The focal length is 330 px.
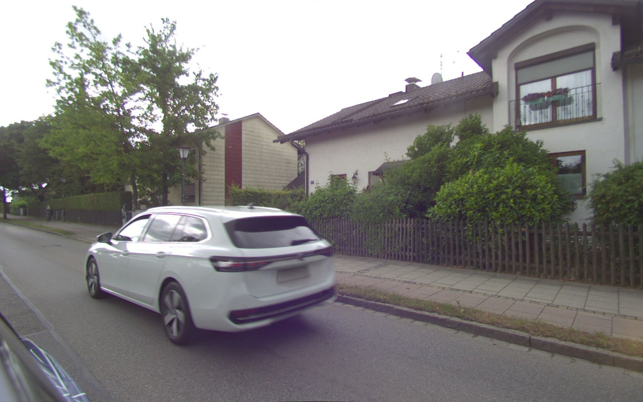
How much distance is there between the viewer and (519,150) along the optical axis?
7.97 meters

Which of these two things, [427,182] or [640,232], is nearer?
[640,232]

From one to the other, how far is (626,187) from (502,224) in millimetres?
1936

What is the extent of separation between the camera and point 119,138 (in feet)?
63.0

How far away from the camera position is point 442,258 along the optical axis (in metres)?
7.52

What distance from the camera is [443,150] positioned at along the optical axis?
27.6 ft

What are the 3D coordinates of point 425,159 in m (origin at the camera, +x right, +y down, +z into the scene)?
(2.81, -1.01, 8.63)

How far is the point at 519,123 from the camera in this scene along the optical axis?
10258mm

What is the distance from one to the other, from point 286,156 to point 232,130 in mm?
5546

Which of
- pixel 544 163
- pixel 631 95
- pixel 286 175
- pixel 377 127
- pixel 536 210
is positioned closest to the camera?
pixel 536 210

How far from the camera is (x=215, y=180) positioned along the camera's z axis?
958 inches

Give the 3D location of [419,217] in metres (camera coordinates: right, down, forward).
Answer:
(2.64, 0.45, 8.59)

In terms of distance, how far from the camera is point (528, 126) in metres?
10.2

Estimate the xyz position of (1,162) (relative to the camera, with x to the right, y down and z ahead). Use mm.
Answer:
(-35238, -4091, 37412)

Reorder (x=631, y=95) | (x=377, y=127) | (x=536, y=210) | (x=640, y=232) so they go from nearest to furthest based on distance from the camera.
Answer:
(x=640, y=232), (x=536, y=210), (x=631, y=95), (x=377, y=127)

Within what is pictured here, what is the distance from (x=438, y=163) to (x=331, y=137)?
776 cm

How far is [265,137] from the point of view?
27.7 meters

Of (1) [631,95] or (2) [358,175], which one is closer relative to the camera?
(1) [631,95]

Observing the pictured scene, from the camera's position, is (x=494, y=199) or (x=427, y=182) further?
(x=427, y=182)

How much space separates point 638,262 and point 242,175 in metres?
23.5

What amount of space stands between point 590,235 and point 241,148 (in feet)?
76.4

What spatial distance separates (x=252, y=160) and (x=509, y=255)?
22.3 m

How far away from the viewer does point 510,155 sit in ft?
25.8
